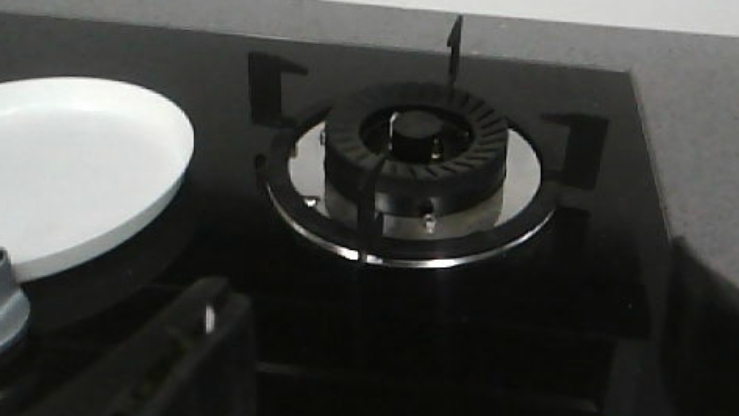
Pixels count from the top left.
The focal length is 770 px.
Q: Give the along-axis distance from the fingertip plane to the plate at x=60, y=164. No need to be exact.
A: 31 cm
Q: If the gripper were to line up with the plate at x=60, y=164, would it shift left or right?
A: left
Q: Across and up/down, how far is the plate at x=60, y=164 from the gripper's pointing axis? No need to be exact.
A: left by 22 cm / down by 11 cm
